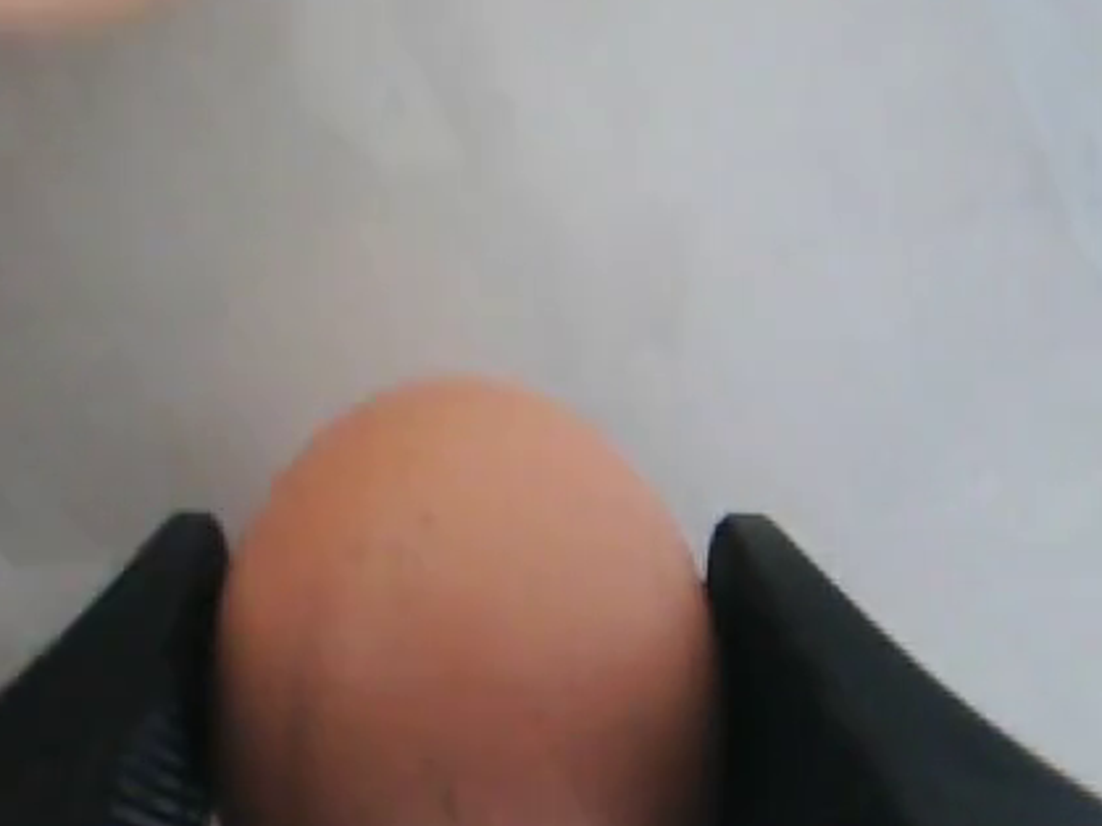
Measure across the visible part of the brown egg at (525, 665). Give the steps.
True span ≈ 3.9 cm
Edges: (219, 665), (714, 665)
Span in pixels = 714 − 219 = 495 px
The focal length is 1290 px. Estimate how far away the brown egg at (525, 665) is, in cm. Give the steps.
Distance = focal length × true span ÷ span in pixels = 1290 × 3.9 ÷ 495 = 10.2 cm
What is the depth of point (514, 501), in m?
0.103
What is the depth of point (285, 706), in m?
0.098
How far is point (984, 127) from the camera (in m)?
0.155
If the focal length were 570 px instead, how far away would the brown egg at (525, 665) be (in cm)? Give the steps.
Distance = focal length × true span ÷ span in pixels = 570 × 3.9 ÷ 495 = 4.5 cm
